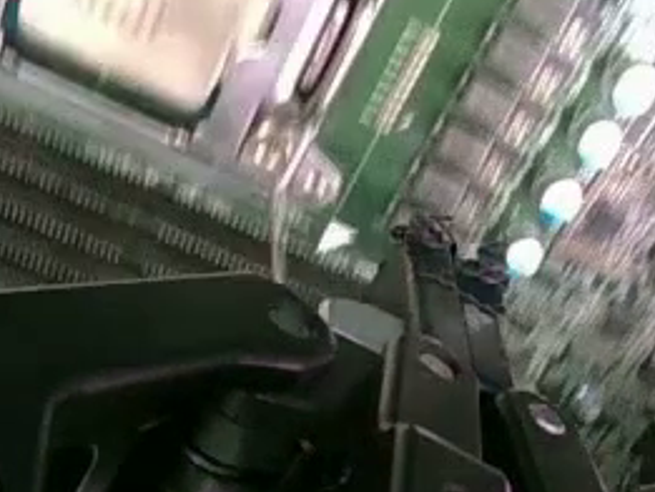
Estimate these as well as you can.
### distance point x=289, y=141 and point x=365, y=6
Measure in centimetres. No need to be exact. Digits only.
3

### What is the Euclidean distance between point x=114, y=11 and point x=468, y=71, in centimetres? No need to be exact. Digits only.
7

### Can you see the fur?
no

